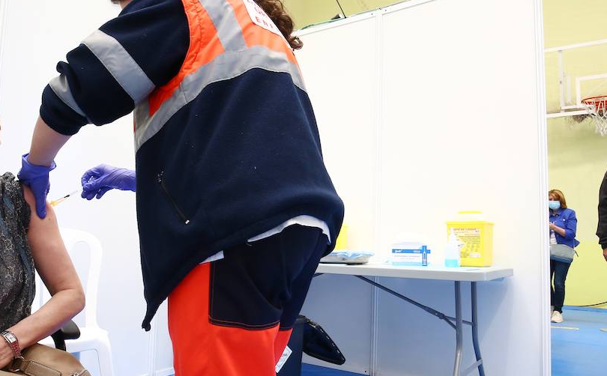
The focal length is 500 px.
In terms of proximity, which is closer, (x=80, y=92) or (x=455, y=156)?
(x=80, y=92)

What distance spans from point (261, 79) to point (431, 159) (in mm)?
2232

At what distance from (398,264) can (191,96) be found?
203 centimetres

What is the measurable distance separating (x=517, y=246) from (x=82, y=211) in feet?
7.17

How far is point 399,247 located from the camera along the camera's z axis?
2.69 m

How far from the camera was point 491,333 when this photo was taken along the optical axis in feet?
8.59

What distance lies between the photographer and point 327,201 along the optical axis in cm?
82

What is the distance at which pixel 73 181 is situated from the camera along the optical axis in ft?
7.60

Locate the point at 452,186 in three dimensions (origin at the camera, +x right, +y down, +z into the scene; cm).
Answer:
(82, 0, 282)

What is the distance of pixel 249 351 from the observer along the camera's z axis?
74 cm

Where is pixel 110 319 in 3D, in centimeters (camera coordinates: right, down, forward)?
(-97, 66, 240)

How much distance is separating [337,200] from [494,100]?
85.4 inches

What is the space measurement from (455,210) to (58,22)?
7.28 feet

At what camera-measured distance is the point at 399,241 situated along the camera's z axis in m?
2.75

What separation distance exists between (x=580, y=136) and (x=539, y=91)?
450 cm

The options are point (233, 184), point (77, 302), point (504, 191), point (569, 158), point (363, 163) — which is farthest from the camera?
point (569, 158)

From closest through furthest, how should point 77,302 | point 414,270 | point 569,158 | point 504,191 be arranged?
point 77,302
point 414,270
point 504,191
point 569,158

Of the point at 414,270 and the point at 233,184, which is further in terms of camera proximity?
the point at 414,270

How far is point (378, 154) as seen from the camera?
10.1 feet

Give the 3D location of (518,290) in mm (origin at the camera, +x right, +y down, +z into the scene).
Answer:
(1102, 536, 2570)

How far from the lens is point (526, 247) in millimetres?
2570

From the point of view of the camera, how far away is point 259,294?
29.6 inches

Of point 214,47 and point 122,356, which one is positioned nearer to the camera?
point 214,47
